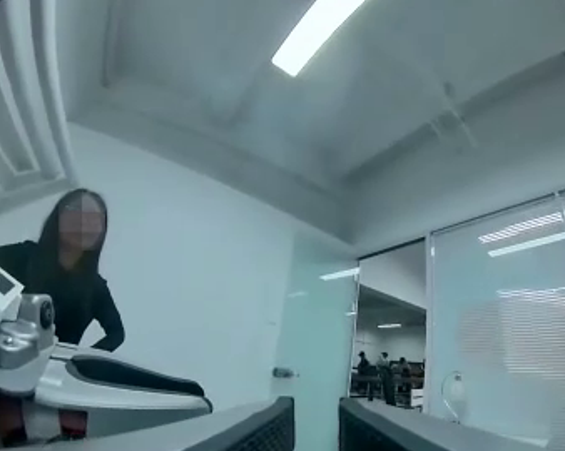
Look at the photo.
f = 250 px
I'd like the distance from the camera to the point at (146, 239). I need it in m. Tell me briefly.
Answer:
Its depth is about 1.64 m.
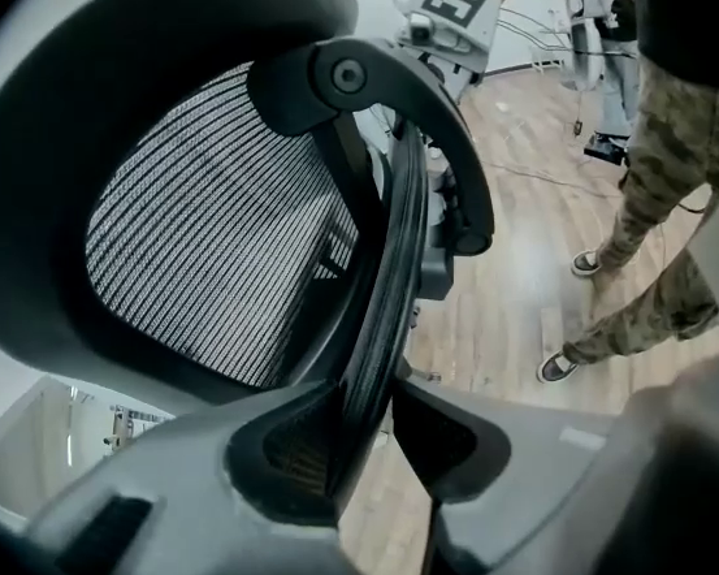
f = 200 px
I'd like the distance from the camera to the point at (468, 366). I need it in m. Tell me briefly.
Answer:
Its depth is about 0.78 m.
